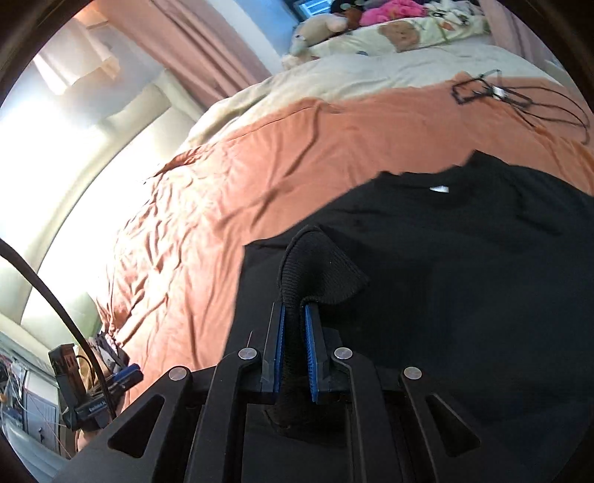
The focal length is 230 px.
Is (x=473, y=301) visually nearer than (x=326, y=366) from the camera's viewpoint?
No

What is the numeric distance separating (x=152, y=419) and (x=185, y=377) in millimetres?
20

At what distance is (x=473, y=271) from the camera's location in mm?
179

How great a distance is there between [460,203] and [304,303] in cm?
22.6

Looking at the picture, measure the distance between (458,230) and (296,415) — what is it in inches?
8.95

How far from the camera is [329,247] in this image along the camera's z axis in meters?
0.144

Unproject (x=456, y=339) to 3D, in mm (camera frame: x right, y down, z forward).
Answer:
(136, 76, 156)

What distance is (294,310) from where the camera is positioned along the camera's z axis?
121 mm

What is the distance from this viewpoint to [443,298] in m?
0.178

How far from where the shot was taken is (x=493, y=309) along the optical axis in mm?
153

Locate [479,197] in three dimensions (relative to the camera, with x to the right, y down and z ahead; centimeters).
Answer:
(21.7, -6.3, 21.1)

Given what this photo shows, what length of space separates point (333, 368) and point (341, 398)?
0.012 m

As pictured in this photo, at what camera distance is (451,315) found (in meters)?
0.169

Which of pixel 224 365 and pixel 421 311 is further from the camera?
pixel 421 311

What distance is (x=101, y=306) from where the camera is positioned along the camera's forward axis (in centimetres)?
50.9

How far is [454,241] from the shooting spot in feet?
0.657

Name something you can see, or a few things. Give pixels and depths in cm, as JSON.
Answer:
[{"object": "sleeve", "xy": [316, 268], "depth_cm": 13.8}]
